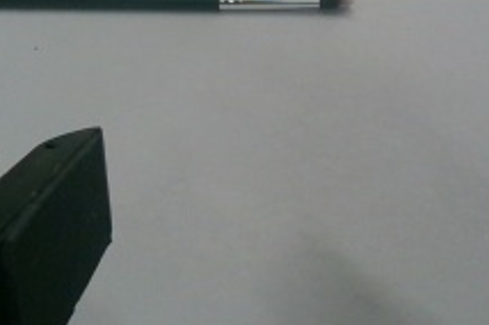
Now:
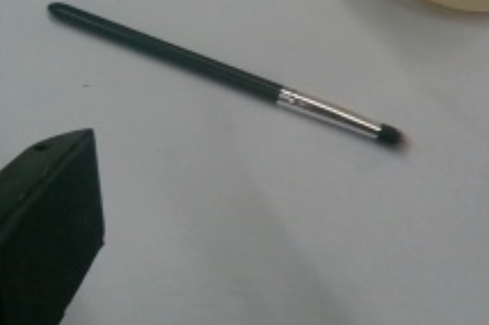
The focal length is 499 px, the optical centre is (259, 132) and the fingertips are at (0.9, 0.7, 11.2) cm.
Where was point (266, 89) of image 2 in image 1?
out of view
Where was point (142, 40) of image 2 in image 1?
out of view
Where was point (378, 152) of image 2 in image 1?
[323, 22]
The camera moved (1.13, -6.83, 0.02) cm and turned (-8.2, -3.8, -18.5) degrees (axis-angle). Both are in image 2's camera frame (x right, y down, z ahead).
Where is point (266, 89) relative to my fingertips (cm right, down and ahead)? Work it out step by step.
Same point in image 1: out of view, so can't triangulate
Estimated depth ~ 19.5 cm
Right of the camera = (x - centre x) * depth / focal length = (266 - 259) * 19.5 / 499 = 0.3 cm
Down from the camera = (y - centre y) * depth / focal length = (89 - 132) * 19.5 / 499 = -1.7 cm
From the fingertips = (right, down, depth) - fingertips = (0.3, -1.7, 19.5) - (0.9, 0.7, 11.2) = (-0.6, -2.4, 8.3) cm
Between the fingers? no
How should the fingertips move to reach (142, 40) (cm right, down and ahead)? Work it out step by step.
Same point in image 1: out of view, so can't triangulate
Estimated depth ~ 20.0 cm
Right of the camera = (x - centre x) * depth / focal length = (142 - 259) * 20.0 / 499 = -4.7 cm
Down from the camera = (y - centre y) * depth / focal length = (40 - 132) * 20.0 / 499 = -3.7 cm
From the fingertips = (right, down, depth) - fingertips = (-4.7, -3.7, 20.0) - (0.9, 0.7, 11.2) = (-5.6, -4.4, 8.8) cm
Between the fingers? no
